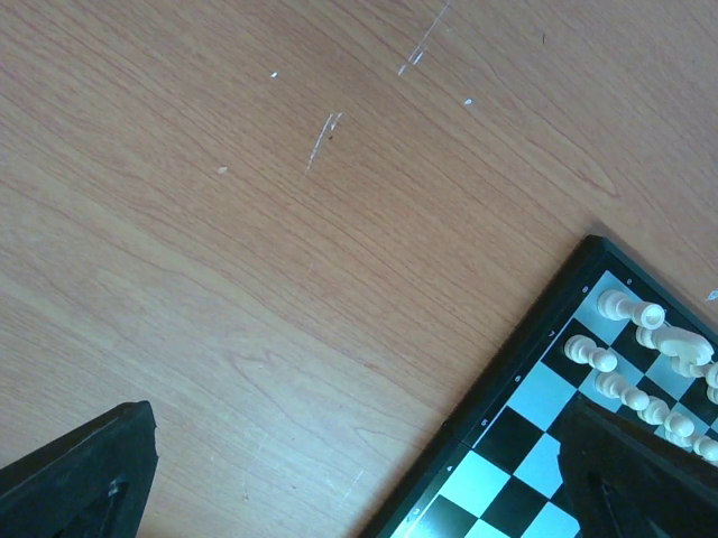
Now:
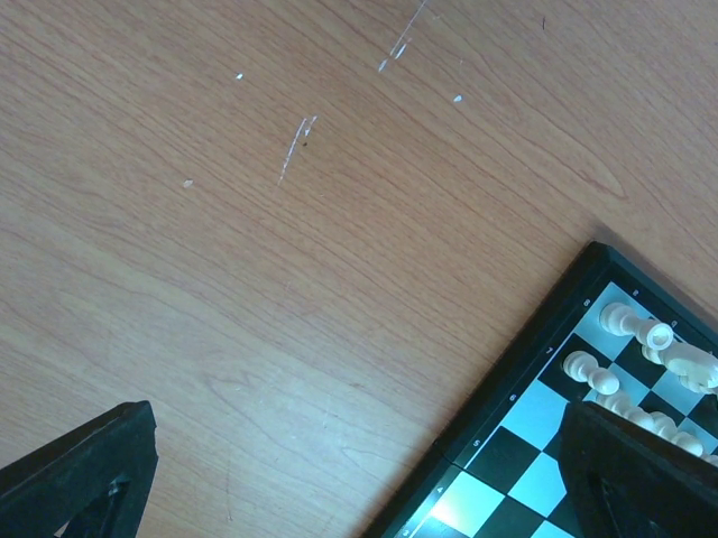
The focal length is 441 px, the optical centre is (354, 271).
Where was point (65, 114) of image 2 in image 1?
[114, 103]
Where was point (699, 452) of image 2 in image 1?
[691, 430]
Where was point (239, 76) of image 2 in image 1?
[273, 75]
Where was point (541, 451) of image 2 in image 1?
[544, 431]
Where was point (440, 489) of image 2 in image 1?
[449, 467]
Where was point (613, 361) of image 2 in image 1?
[609, 346]
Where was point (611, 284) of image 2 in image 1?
[607, 272]
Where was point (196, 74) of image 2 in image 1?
[235, 71]
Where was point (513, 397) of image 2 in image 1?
[518, 378]
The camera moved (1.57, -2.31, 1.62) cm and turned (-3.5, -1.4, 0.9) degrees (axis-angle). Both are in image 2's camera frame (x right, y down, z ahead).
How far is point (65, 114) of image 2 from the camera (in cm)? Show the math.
Match in image 1: (114, 103)
Lens distortion: small
With the camera's turn undone = (114, 103) rotated by (3.5, 1.4, -0.9) degrees = (119, 78)
Disparity in x = 119 - 65 = 54 px
Pixels from centre = 119 - 354 = -235 px
Depth = (focal length * move right - pixels from centre * move ahead) / disparity = (441 * 1.57 - (-235) * 1.62) / 54 = (692.37 - (-380.7)) / 54 = 1073.07 / 54 = 19.9 cm
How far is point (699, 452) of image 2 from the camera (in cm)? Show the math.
Match in image 1: (691, 430)
Lens distortion: small
With the camera's turn undone = (691, 430) rotated by (3.5, 1.4, -0.9) degrees = (704, 398)
Disparity in y = 398 - 452 = -54 px
Pixels from centre = 398 - 271 = 127 px
Depth = (focal length * move down - pixels from centre * move ahead) / disparity = (441 * (-2.31) - 127 * 1.62) / (-54) = (-1018.71 - 205.74) / (-54) = -1224.45 / (-54) = 22.7 cm
